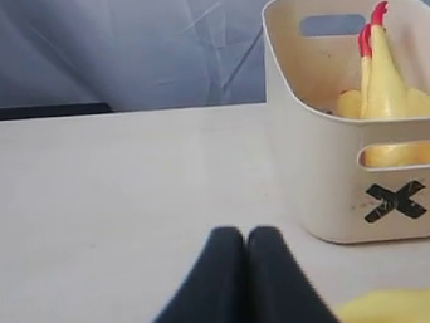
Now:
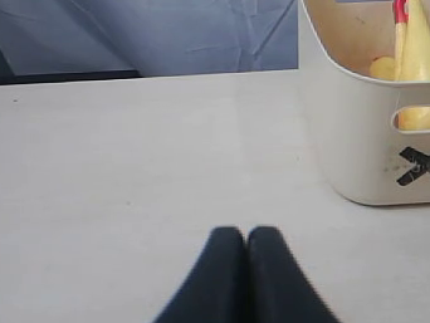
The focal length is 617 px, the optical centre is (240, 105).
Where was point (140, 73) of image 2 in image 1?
[108, 106]
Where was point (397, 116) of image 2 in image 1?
[363, 153]
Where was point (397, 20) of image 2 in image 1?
[363, 54]
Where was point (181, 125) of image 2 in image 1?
[148, 162]
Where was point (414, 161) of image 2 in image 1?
[380, 198]
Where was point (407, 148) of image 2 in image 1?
[374, 186]
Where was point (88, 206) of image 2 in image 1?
[50, 251]
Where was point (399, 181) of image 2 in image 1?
[366, 219]
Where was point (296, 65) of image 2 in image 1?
[264, 99]
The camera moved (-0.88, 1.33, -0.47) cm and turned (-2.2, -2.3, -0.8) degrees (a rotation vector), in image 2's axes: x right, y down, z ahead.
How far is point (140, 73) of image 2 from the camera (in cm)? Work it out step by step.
Match in image 1: (108, 106)
Lens distortion: small
With the camera's turn undone = (108, 106) rotated by (2.2, 2.3, 0.8) degrees = (134, 81)
Disparity in y = 81 − 73 = 8 px, too small to triangulate
Depth by eye ≈ 101.4 cm
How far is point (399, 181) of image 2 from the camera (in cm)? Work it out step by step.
Match in image 1: (366, 219)
Lens distortion: small
With the camera's turn undone = (366, 219) rotated by (2.2, 2.3, 0.8) degrees = (390, 197)
Disparity in y = 197 − 181 = 16 px
Pixels from centre = 197 − 105 = 92 px
Depth = (focal length × move down − pixels from centre × move ahead) ÷ disparity = (617 × 1.33 − 92 × (-0.47)) ÷ 16 = (820.61 − (-43.24)) ÷ 16 = 863.85 ÷ 16 = 54.0 cm
